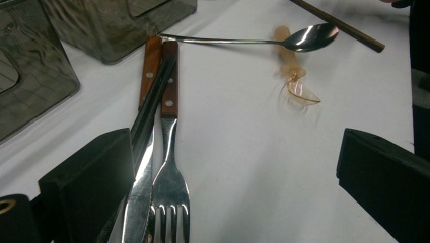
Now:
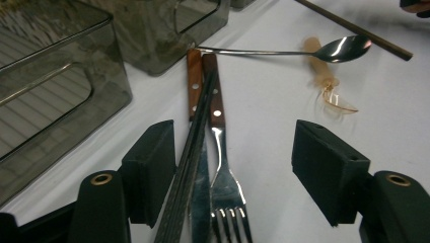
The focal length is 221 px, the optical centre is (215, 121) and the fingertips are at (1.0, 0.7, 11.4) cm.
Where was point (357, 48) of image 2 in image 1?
[323, 36]
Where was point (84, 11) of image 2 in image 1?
out of view
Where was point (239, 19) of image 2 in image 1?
[210, 7]
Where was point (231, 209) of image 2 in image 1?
[173, 206]
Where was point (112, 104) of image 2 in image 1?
[54, 93]
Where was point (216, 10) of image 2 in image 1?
out of view
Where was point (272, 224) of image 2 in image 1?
[216, 222]
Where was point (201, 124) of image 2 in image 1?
[149, 114]
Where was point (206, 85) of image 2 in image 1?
[160, 74]
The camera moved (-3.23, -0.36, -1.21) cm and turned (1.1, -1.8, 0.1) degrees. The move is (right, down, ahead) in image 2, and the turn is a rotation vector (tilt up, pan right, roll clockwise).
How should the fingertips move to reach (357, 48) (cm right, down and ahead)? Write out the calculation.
In image 1: (323, 36)
Lens distortion: small
Corrected for the turn = (323, 36) rotated by (-1.1, 1.8, -0.1) degrees = (331, 39)
Disparity in x = 331 - 357 = -26 px
Pixels from centre = 331 - 215 = 116 px
Depth = (focal length * move right - pixels from centre * move ahead) / disparity = (221 * (-3.23) - 116 * (-1.21)) / (-26) = (-713.83 - (-140.36)) / (-26) = -573.47 / (-26) = 22.1 cm
Right of the camera ~ 14.4 cm
Down from the camera ~ -7.5 cm
From the fingertips = (right, down, depth) - fingertips = (14.4, -7.5, 22.1) - (1.0, 0.7, 11.4) = (13.4, -8.2, 10.7) cm
Between the fingers? no
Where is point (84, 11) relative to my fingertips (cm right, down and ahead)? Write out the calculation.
In image 1: out of view, so can't triangulate
Depth ~ 15.8 cm
Right of the camera ~ -9.5 cm
Down from the camera ~ -8.0 cm
From the fingertips = (right, down, depth) - fingertips = (-9.5, -8.0, 15.8) - (1.0, 0.7, 11.4) = (-10.5, -8.7, 4.4) cm
Between the fingers? no
